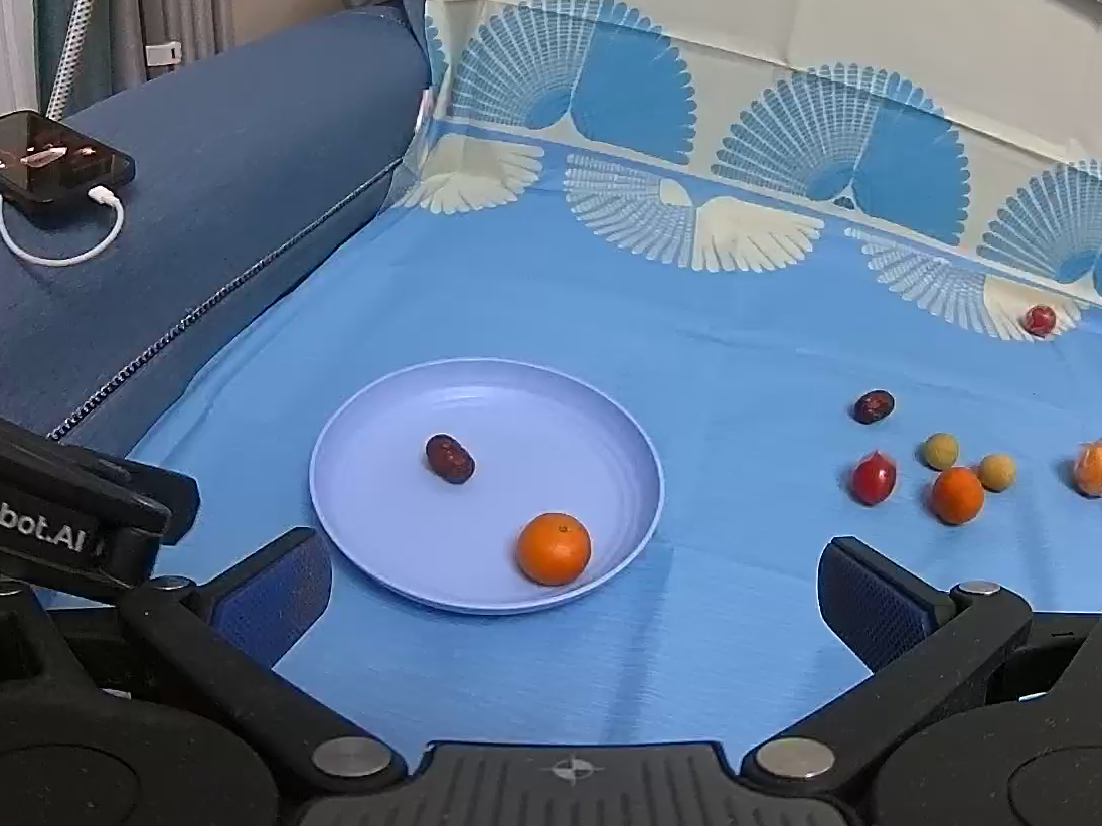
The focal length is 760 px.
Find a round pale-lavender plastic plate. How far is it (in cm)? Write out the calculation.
Position in the image: (551, 444)
Opposite edges: (310, 485), (662, 485)
Size in pixels = 662 - 310 = 352 px
Physical size ≈ 19.6 cm
Distance from the camera = focal length · physical size / size in pixels = 760 · 19.6 / 352 = 42.3 cm
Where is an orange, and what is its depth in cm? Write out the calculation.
Position in the image: (551, 548)
Opposite edges: (516, 549), (590, 549)
Size in pixels = 590 - 516 = 74 px
Physical size ≈ 3.8 cm
Distance from the camera = focal length · physical size / size in pixels = 760 · 3.8 / 74 = 39.0 cm
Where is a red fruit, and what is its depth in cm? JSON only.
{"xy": [875, 476], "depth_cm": 44.1}
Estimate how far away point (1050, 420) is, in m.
0.526
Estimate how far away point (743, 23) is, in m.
0.690
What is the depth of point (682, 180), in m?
0.765
